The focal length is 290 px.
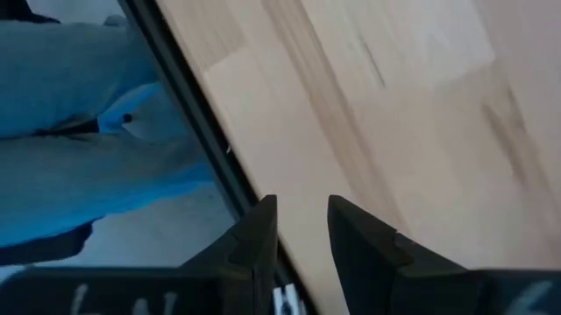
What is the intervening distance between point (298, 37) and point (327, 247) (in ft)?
0.55

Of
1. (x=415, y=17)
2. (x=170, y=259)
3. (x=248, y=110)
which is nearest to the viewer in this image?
(x=415, y=17)

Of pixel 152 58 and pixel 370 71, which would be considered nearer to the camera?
pixel 370 71

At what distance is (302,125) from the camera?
0.721ft

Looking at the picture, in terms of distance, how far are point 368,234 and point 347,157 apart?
0.15 meters

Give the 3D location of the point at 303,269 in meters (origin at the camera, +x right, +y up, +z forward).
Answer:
(0.021, -0.097, 0.246)

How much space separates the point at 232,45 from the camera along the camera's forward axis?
217mm

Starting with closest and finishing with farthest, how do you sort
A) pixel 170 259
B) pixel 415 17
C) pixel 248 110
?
pixel 415 17
pixel 248 110
pixel 170 259

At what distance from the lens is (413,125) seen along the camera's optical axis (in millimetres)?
203

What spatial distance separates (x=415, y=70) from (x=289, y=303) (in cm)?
21.2

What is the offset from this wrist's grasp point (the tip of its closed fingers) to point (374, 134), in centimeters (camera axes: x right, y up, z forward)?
(5.9, 3.6, 10.1)

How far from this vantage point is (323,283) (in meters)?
0.24

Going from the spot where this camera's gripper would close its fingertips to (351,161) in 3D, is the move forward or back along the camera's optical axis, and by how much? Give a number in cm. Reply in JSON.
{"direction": "forward", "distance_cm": 10.9}

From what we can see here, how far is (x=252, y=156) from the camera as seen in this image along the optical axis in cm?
23.4

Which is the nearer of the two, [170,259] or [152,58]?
[152,58]

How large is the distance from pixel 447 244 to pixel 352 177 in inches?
3.49

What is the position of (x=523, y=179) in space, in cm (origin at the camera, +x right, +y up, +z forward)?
(17.0, -1.5, 19.6)

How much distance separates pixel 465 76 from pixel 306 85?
10.7 cm

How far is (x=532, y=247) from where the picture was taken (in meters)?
0.20

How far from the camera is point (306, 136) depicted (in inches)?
8.71

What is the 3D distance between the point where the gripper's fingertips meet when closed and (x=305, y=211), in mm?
128

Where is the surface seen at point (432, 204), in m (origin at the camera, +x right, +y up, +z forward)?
(0.115, -0.035, 0.212)

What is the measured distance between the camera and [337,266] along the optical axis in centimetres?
9.4

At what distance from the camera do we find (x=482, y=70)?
0.19 meters

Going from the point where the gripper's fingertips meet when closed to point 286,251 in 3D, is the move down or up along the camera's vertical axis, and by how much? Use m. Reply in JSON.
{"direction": "down", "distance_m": 0.063}

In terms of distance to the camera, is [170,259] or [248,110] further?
[170,259]

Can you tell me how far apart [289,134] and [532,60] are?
166mm
